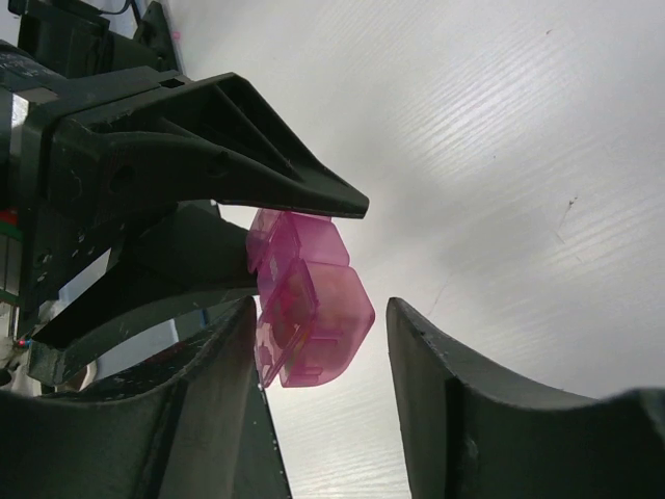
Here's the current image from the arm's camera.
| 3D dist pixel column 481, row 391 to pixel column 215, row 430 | 66 mm |
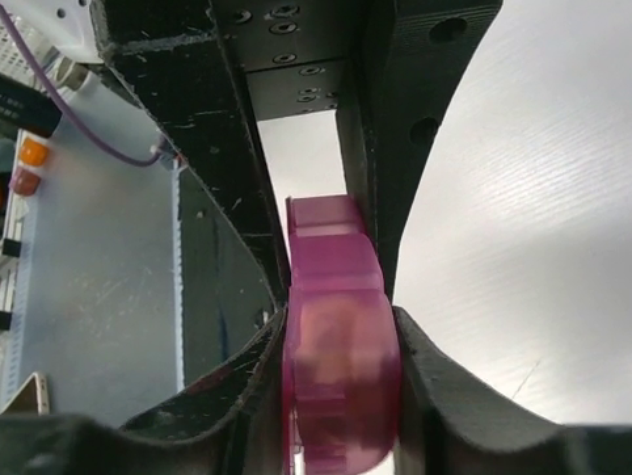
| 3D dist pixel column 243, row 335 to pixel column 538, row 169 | 275 mm |
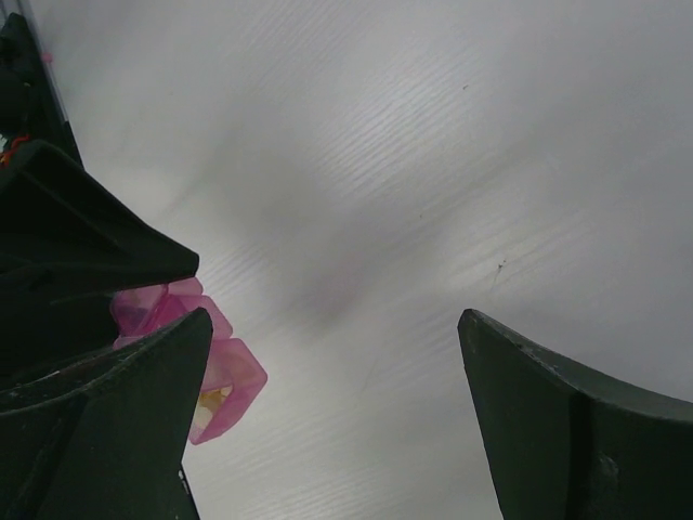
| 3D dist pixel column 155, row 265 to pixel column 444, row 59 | 169 mm |
